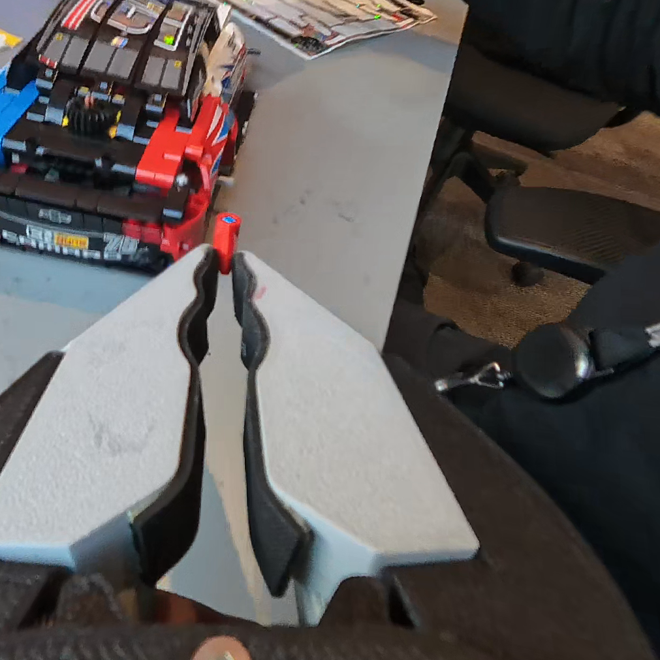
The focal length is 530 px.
Question: How much distance separates the camera from the small red pin at (226,232)?
[A] 6 inches
[B] 4 inches
Answer: A

Question: Where along the depth axis is the spot at (134,57), counting from the camera?
[A] 9 inches
[B] 18 inches
Answer: A

Question: Where along the depth axis is the spot at (463,140), counting from the camera?
[A] 110 inches
[B] 50 inches
[C] 74 inches
[D] 164 inches
Answer: B

Question: How far back from the lens is the spot at (325,218)?
[A] 12 inches
[B] 32 inches
[C] 53 inches
[D] 19 inches
Answer: A

Question: What's the camera's distance to the spot at (525,68)?
[A] 44 inches
[B] 63 inches
[C] 30 inches
[D] 92 inches
Answer: A

